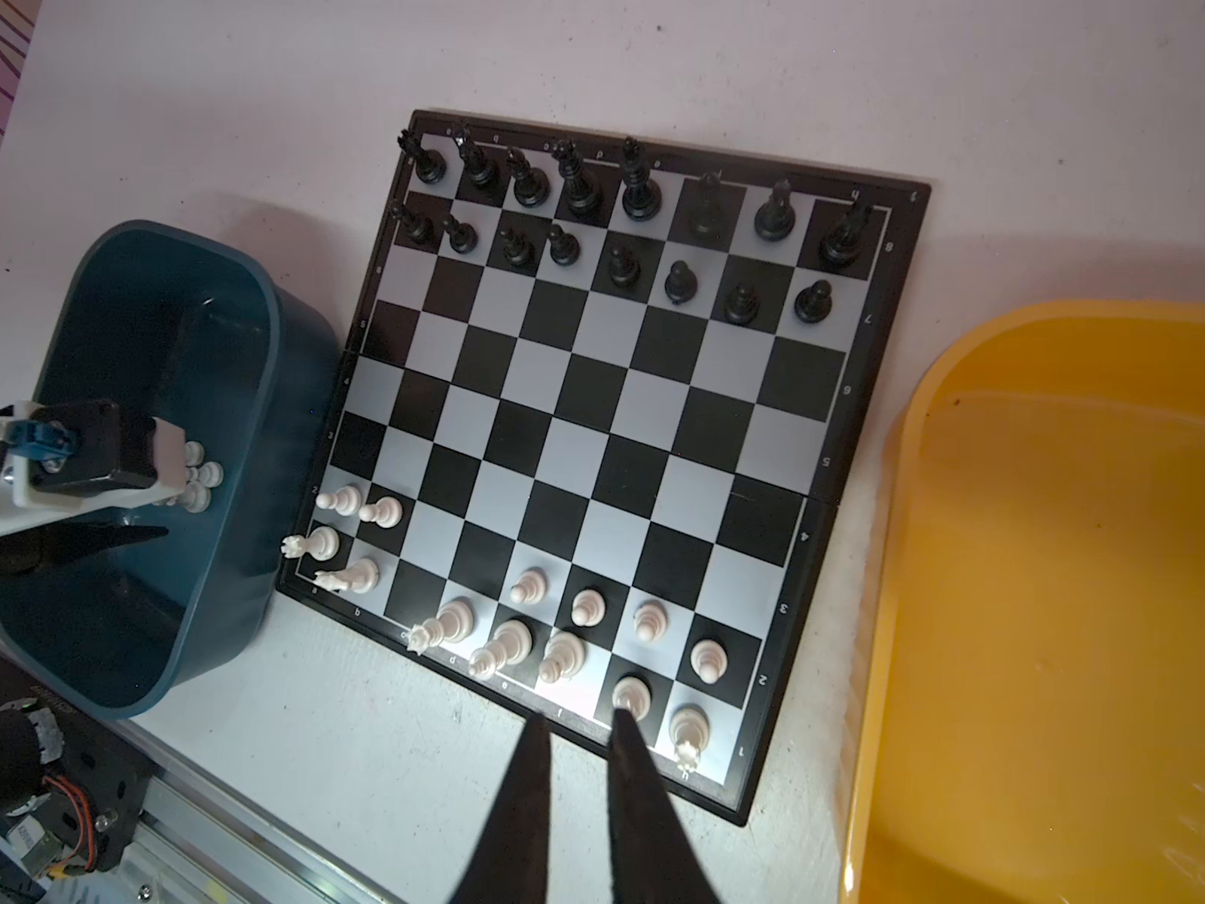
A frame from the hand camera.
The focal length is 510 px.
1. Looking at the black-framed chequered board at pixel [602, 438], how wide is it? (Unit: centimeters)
Roughly 27.6 cm.
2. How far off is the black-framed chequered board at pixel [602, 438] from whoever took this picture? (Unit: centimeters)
The camera is 25.9 cm from the black-framed chequered board at pixel [602, 438].
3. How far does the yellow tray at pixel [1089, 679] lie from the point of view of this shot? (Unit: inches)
Depth: 8.2 in.
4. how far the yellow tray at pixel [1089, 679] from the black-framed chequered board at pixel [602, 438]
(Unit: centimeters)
Around 22.5 cm.
